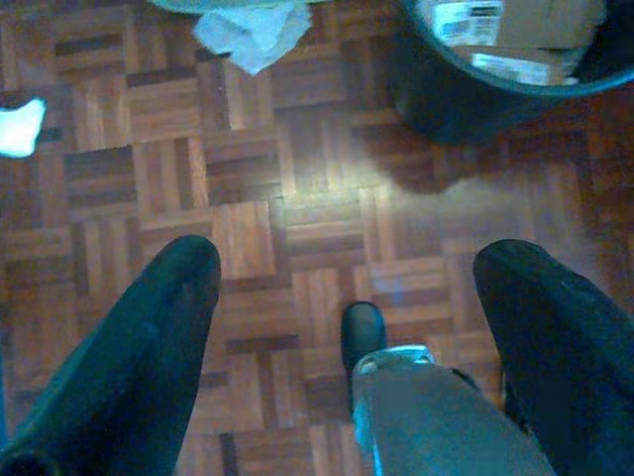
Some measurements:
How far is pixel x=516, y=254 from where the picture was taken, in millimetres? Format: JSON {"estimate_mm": 91}
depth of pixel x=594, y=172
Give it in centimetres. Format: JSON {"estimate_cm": 64.2}
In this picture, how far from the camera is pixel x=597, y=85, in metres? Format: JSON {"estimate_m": 0.359}
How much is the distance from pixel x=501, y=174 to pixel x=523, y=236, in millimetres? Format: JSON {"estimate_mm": 106}
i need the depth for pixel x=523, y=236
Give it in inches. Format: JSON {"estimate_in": 25.5}
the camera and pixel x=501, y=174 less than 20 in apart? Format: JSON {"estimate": false}
